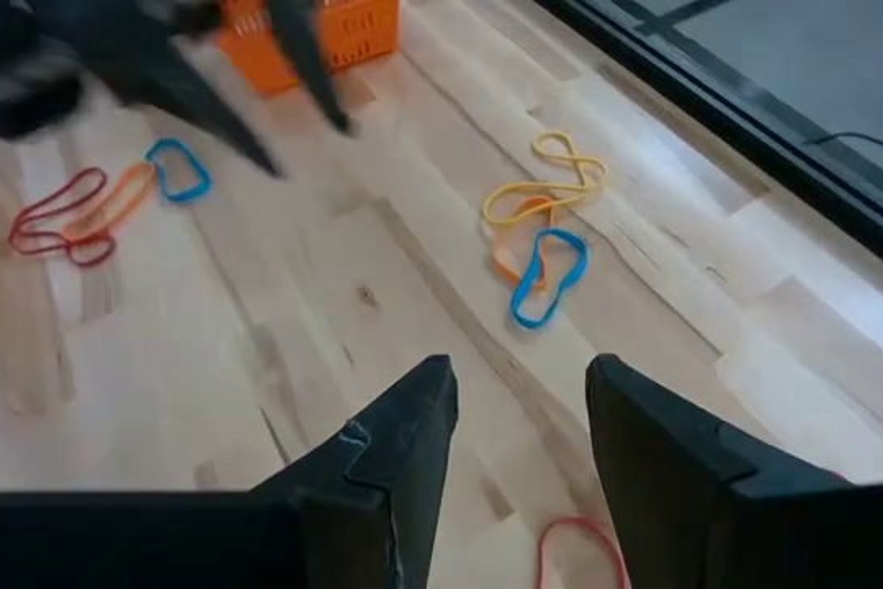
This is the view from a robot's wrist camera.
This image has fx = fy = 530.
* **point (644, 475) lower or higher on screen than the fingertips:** lower
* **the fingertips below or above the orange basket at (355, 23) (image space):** below
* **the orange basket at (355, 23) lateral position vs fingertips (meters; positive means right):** -0.109
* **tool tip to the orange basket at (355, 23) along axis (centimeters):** 37.3
